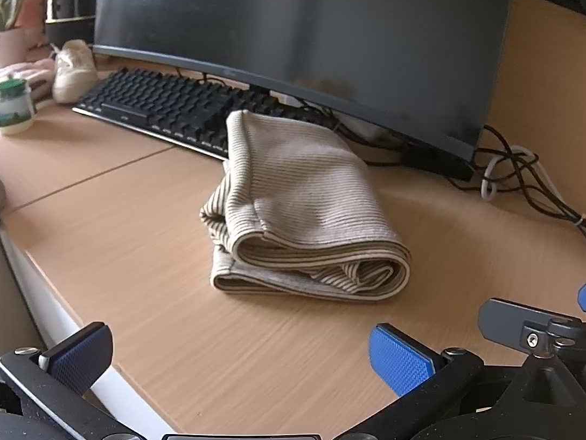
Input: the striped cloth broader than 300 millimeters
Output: No.
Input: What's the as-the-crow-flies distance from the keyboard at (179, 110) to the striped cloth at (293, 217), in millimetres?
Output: 305 millimeters.
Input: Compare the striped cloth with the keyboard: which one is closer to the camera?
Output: The striped cloth.
